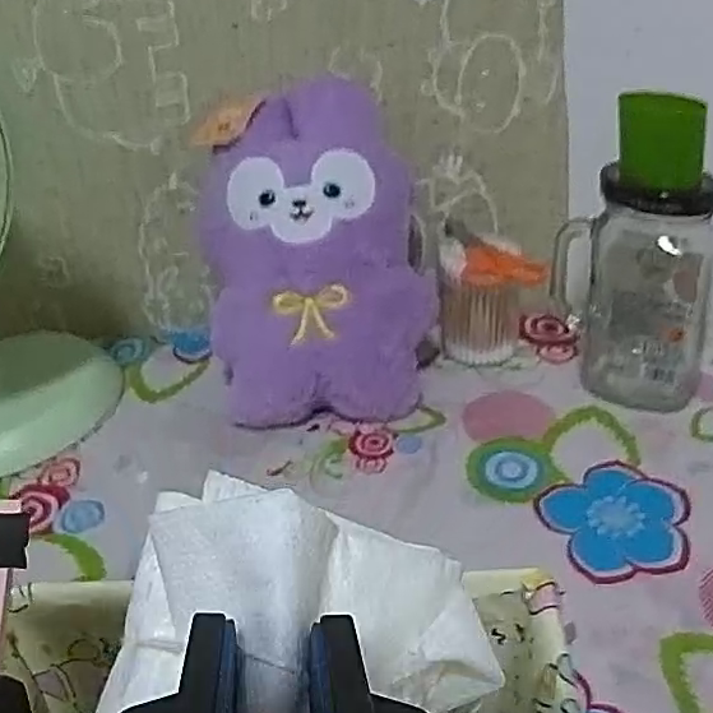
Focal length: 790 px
Pushing the purple plush toy to the white cloth at pixel (249, 555) moves it, in depth from the camera, closer
Vertical direction in the photo, the white cloth at pixel (249, 555) to the purple plush toy: up.
To reach the horizontal middle of the picture, the white cloth at pixel (249, 555) must slide right.
